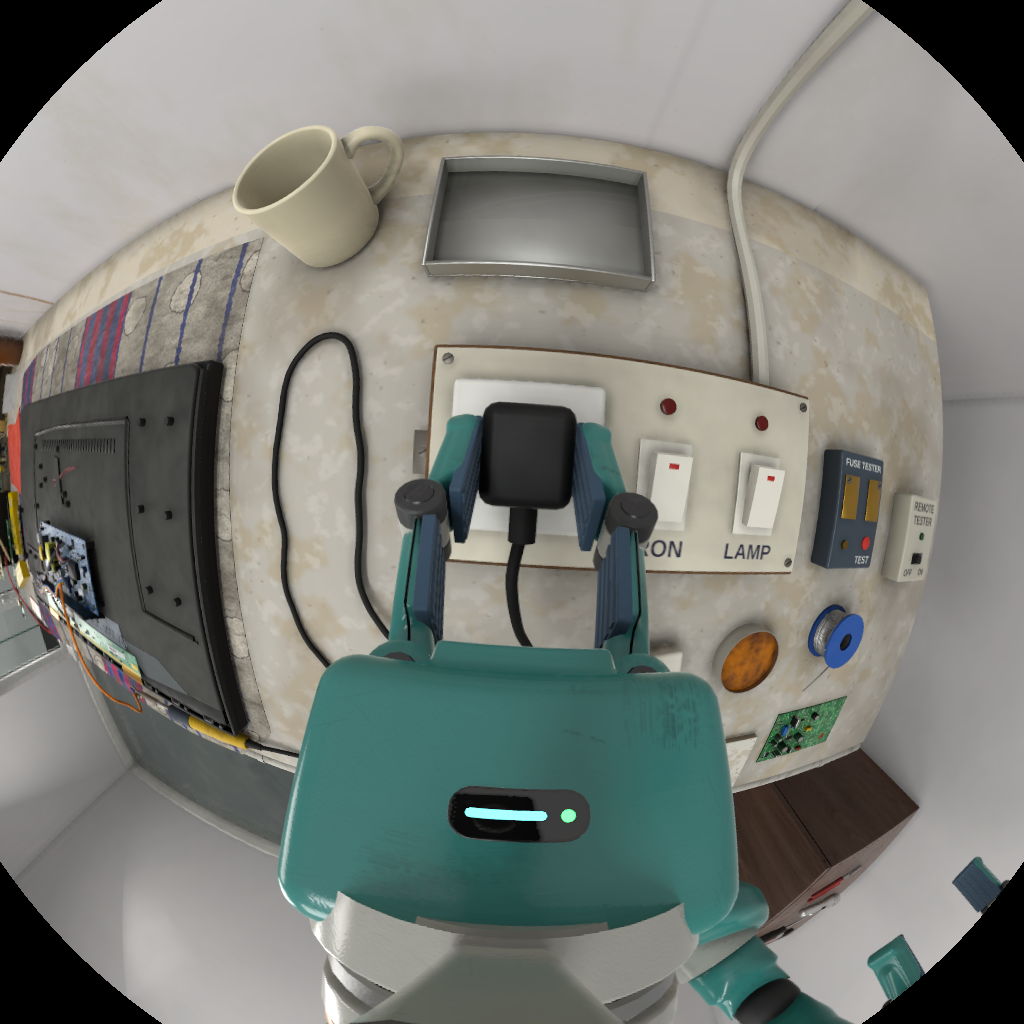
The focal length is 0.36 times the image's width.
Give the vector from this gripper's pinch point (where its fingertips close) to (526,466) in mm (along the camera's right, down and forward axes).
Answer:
(0, 0, -1)

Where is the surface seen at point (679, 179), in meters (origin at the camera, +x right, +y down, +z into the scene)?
(0.145, -0.288, 0.209)

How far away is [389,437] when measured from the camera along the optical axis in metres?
0.247

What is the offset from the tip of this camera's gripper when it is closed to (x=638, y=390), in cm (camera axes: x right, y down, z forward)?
(6.8, -5.4, 6.6)

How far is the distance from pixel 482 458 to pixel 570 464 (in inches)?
1.28

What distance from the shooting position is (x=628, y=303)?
9.05 inches

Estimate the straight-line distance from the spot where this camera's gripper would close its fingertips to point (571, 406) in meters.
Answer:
0.076

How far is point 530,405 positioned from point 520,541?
0.052 m

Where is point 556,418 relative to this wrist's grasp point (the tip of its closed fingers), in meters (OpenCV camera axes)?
(0.011, -0.017, -0.003)

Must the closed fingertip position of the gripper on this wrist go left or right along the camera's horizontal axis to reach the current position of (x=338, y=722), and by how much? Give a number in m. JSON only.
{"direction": "left", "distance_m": 0.032}

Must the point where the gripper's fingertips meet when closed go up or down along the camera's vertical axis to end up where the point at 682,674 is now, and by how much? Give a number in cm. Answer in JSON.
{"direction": "down", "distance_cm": 4.5}

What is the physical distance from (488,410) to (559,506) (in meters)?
0.044

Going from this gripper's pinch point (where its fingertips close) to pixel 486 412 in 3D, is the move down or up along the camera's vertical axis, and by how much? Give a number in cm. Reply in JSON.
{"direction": "up", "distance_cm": 2.0}

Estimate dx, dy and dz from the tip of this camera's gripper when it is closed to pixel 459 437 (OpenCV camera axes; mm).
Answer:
(-23, -9, -11)

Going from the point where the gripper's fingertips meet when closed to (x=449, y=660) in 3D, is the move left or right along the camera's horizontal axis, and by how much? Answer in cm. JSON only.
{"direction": "left", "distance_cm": 1.6}

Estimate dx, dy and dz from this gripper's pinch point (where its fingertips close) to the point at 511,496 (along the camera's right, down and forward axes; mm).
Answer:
(-6, 11, 1)

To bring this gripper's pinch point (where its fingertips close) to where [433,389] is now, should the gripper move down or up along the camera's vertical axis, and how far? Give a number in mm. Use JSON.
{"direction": "up", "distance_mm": 55}

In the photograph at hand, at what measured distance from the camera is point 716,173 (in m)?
0.205

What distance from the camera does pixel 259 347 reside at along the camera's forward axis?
0.238 m

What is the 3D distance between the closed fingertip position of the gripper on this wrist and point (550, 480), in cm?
1.0
